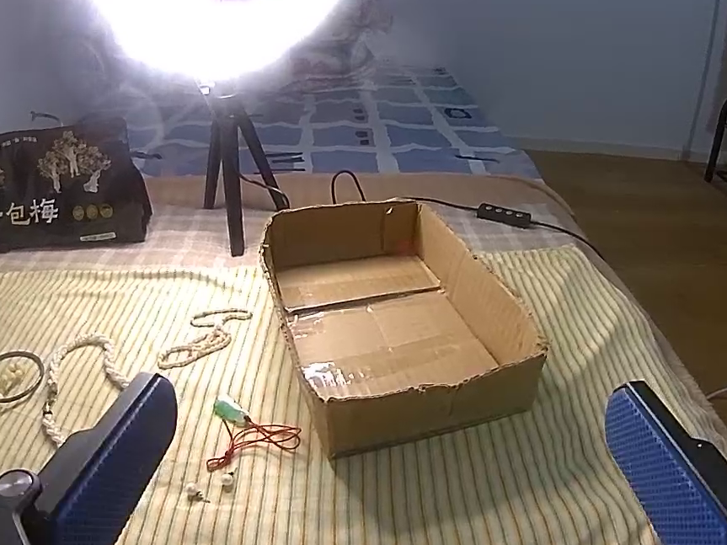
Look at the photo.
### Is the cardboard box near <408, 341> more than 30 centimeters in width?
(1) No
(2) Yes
1

